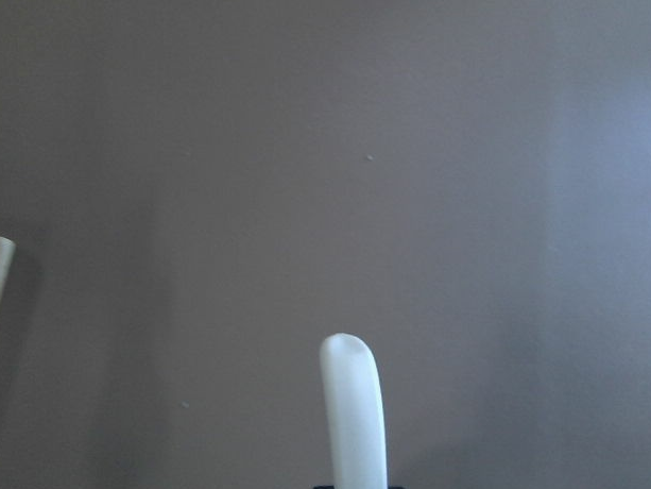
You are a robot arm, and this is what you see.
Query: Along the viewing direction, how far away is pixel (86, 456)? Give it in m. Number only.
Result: 0.235
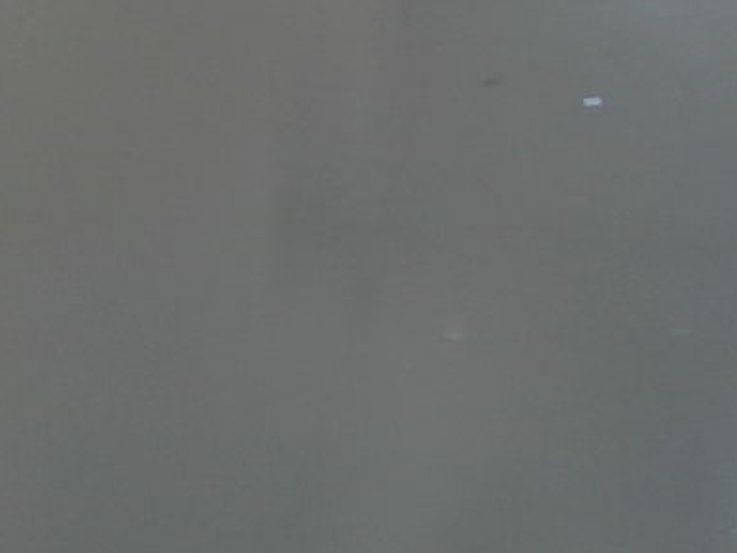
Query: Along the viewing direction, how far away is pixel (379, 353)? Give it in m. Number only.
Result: 0.320
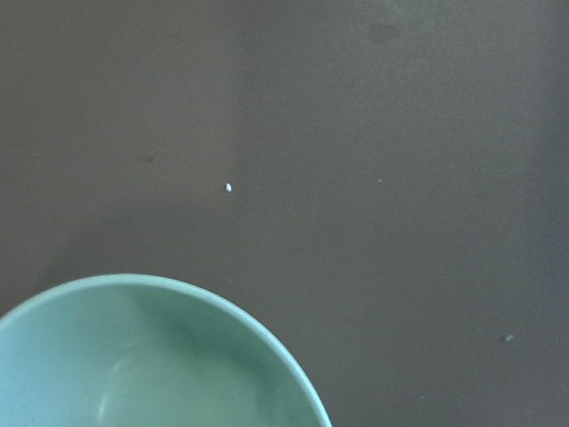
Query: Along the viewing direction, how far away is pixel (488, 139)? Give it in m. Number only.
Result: 0.188
